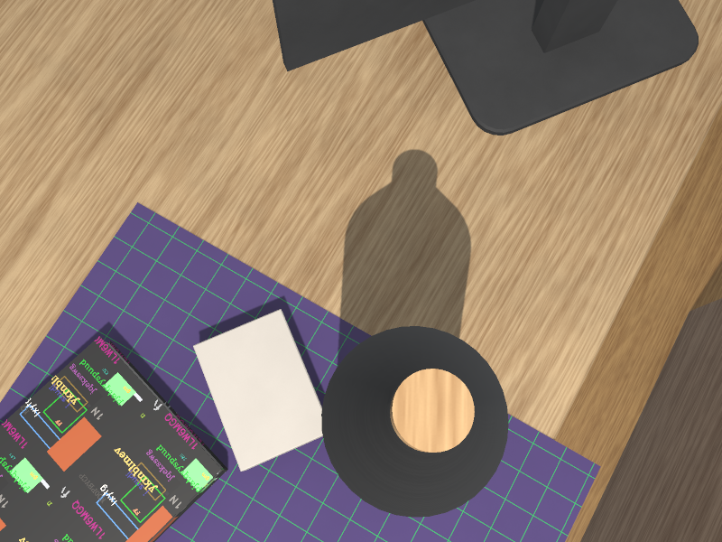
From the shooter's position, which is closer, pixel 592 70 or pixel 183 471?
pixel 183 471

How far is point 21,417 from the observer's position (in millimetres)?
538

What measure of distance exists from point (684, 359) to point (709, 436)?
0.944 feet

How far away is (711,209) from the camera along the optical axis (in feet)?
4.938

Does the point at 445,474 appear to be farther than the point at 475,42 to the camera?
No

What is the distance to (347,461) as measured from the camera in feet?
1.051

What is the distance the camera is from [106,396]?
542 mm

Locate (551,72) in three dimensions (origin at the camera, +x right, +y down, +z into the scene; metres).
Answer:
(0.167, -0.173, 0.630)

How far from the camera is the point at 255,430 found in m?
0.537

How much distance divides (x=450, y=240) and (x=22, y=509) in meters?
0.385

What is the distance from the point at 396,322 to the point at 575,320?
14.6 cm

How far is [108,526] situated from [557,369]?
0.360 meters

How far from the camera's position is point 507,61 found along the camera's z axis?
24.89 inches

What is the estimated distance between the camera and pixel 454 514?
0.550 meters

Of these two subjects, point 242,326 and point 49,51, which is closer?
point 242,326

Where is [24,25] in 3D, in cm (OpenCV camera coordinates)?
(-30.1, -22.0, 64.6)

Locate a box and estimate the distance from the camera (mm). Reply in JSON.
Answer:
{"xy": [261, 389], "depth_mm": 544}

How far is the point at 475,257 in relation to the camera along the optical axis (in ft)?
1.968
